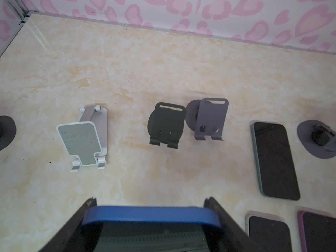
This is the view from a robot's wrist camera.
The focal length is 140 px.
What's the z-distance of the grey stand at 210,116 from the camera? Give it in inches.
The grey stand at 210,116 sits about 11.5 in away.
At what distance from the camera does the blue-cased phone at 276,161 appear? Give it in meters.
I'd estimate 0.294 m.
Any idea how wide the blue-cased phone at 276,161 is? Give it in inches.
Best guess: 3.0 in.
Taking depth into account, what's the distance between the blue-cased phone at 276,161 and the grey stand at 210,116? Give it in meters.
About 0.163 m.
